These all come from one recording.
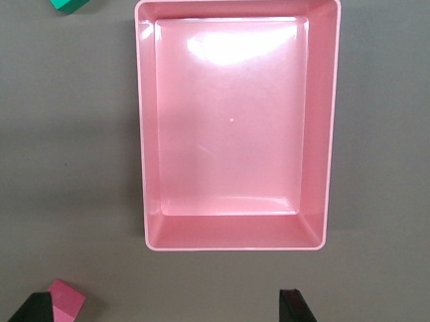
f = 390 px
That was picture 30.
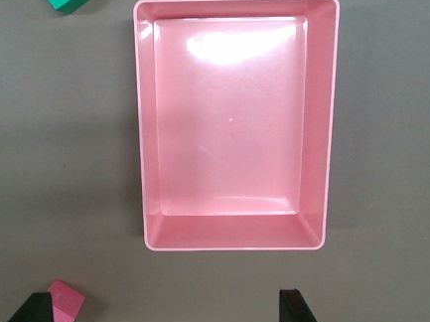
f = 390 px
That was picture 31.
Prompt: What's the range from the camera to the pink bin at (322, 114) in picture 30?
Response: approximately 0.504 m

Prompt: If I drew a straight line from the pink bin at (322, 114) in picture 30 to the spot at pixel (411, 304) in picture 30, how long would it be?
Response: approximately 0.391 m

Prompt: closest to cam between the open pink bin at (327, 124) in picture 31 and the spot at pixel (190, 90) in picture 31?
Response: the open pink bin at (327, 124) in picture 31

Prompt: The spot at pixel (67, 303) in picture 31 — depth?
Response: approximately 0.610 m

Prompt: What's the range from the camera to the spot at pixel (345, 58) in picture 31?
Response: approximately 0.560 m

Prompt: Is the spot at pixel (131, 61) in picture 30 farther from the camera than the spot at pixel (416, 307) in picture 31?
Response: no

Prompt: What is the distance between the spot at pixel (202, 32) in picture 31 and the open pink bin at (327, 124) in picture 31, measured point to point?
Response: approximately 0.216 m

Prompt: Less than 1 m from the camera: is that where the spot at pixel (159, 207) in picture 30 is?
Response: yes

